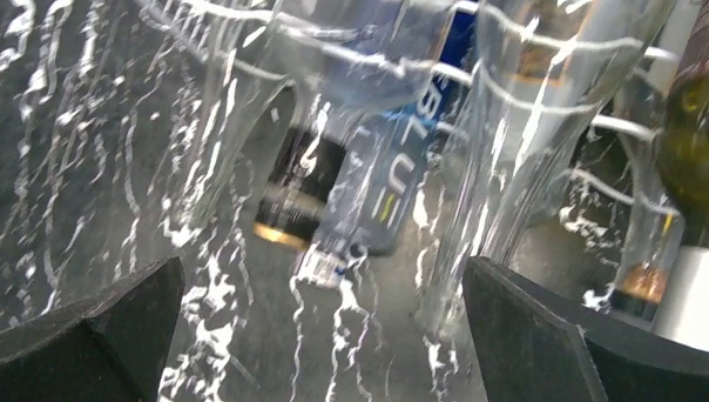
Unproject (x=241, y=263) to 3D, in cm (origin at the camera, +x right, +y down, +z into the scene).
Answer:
(-8.5, 4.7, 37.8)

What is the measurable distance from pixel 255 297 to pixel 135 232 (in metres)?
0.112

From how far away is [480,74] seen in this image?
0.759 ft

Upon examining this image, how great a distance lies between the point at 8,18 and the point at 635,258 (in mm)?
535

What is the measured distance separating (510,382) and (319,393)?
26.6 centimetres

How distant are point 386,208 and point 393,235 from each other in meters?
0.030

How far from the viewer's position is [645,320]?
276 millimetres

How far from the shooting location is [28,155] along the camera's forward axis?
0.418 meters

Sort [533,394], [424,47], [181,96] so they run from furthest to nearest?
[181,96] → [424,47] → [533,394]

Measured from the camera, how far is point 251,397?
0.360 meters

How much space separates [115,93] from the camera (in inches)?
16.38

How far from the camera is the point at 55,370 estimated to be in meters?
0.078

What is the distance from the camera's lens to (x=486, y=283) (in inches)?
5.01

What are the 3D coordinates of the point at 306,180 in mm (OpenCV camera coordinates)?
(-21, -9, 223)

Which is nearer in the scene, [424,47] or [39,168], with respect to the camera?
[424,47]

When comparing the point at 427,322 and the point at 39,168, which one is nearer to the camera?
the point at 427,322

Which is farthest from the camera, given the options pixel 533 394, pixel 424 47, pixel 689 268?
pixel 424 47

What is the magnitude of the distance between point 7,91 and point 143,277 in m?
0.422

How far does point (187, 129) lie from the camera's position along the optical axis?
1.317ft

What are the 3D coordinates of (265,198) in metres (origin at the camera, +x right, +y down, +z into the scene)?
(-0.040, -0.001, 0.224)

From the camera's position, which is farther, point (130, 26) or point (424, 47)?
point (130, 26)

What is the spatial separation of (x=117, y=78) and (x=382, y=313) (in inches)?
11.45

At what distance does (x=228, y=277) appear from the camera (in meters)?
0.377
